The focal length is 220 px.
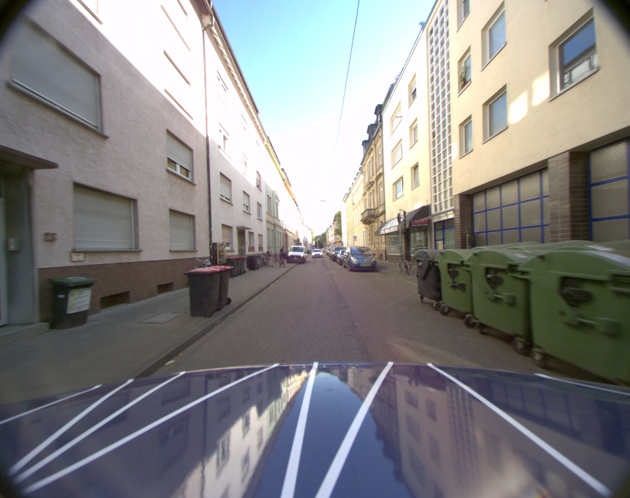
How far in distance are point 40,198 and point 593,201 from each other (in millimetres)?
12045

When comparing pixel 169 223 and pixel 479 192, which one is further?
pixel 479 192

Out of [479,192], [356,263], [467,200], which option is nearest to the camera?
[479,192]

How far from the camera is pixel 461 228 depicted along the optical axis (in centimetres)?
985

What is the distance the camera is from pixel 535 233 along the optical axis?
710 cm

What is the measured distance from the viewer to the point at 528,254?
426cm

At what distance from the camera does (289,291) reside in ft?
29.0

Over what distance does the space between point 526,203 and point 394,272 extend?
6.65 metres

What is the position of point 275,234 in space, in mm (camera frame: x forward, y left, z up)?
(25660, 4791, 1939)

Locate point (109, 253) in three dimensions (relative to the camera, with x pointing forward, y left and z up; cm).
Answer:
(554, 517, -4)

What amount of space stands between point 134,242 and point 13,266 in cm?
253

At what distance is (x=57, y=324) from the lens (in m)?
3.95

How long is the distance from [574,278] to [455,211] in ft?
30.4

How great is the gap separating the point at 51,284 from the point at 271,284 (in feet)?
22.6

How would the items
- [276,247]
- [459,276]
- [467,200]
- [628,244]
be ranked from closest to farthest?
[459,276] < [628,244] < [467,200] < [276,247]

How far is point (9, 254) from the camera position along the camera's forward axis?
366cm

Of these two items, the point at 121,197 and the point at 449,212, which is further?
the point at 449,212

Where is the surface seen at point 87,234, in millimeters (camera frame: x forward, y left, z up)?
(5023, 5194, 384)

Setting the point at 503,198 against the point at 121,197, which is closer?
the point at 121,197

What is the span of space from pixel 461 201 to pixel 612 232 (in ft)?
16.7

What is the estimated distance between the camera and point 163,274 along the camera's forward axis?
7.21 m

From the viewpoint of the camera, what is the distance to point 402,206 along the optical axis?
16773 mm

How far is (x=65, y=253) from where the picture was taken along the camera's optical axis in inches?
175
